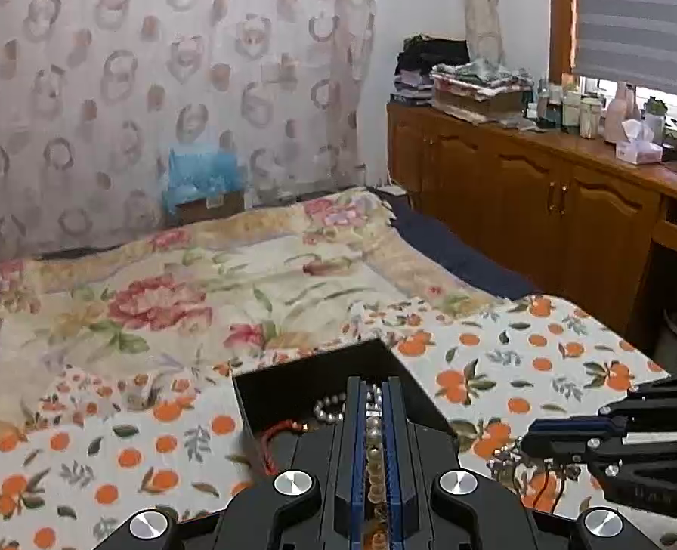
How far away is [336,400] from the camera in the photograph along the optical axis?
0.39 meters

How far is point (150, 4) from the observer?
5.399 ft

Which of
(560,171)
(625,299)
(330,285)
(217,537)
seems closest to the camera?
(217,537)

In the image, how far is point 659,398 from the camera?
223 mm

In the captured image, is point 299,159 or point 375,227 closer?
point 375,227

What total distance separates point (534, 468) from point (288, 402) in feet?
0.68

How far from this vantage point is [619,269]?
1.31 m

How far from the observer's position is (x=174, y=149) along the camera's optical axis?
1.98 m

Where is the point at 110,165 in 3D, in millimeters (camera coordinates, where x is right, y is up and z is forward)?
(-1026, 487, 1866)

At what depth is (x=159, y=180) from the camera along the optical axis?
200.7 cm

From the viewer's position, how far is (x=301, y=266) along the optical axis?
1244 mm

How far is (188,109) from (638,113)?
186.6 cm

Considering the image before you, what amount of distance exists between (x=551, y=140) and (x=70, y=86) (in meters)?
1.96

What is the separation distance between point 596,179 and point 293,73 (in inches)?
55.98

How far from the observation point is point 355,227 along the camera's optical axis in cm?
145.2

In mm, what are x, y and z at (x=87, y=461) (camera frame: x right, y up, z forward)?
(-218, -158, 334)

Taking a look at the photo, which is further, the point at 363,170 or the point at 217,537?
the point at 363,170
